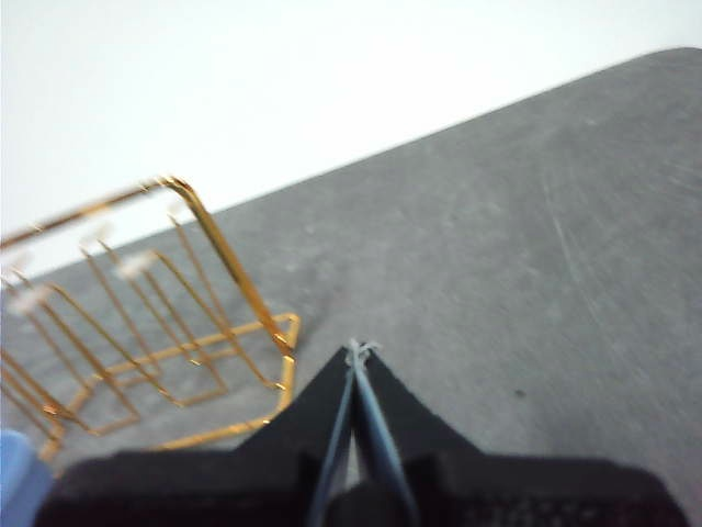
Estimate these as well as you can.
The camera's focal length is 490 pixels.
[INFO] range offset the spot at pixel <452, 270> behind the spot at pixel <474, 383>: 11 centimetres
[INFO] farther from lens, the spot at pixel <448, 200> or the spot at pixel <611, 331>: the spot at pixel <448, 200>
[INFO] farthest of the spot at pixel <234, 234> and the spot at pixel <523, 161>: the spot at pixel <234, 234>
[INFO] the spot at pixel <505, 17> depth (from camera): 67 centimetres
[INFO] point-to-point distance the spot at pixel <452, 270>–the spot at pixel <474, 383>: 13 centimetres
